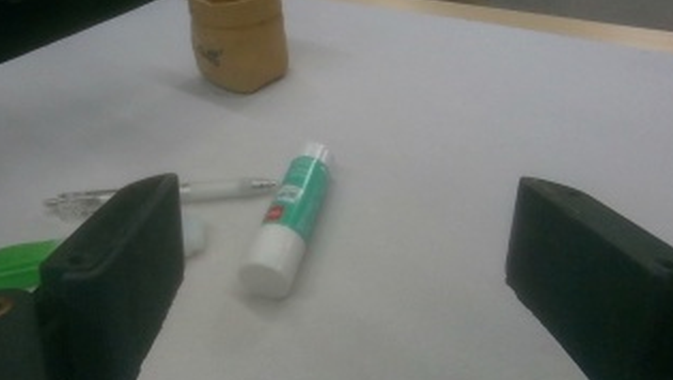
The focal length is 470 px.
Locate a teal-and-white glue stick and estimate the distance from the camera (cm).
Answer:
(293, 220), 22.8 cm

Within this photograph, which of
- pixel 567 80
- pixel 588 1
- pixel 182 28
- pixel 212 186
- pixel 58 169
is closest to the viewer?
pixel 212 186

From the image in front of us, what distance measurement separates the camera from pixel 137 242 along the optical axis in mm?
75

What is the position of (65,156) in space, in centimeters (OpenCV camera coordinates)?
(-19.8, -2.4, 32.3)

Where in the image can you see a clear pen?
[221, 188]

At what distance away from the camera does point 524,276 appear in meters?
0.09

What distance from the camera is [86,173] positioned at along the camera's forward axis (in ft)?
1.01

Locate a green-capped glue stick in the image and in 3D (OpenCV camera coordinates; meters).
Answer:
(16, 263), at (-0.166, 0.038, 0.229)

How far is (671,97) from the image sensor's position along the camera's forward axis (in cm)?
33.4

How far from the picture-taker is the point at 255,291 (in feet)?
0.72

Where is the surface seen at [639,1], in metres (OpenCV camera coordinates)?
(1.387, -0.870, 2.191)

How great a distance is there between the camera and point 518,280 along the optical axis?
9.5 cm

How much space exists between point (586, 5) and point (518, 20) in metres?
2.05

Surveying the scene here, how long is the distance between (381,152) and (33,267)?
210mm

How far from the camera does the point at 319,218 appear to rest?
0.26 metres

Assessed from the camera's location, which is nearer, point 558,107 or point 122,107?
point 558,107

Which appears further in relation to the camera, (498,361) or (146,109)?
(146,109)

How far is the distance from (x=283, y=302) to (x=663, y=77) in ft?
1.07

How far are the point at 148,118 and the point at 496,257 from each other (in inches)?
10.80

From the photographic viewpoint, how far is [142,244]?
77 millimetres
